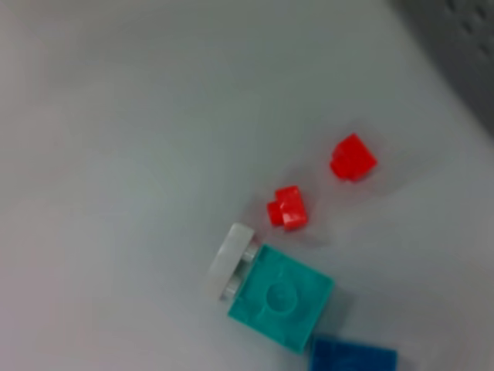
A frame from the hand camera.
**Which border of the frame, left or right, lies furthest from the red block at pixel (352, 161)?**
left

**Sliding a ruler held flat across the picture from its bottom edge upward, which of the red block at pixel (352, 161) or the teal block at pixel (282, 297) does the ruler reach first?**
the teal block

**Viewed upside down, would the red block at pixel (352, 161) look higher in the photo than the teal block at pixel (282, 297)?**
no

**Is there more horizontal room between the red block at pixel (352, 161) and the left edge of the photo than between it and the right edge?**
yes

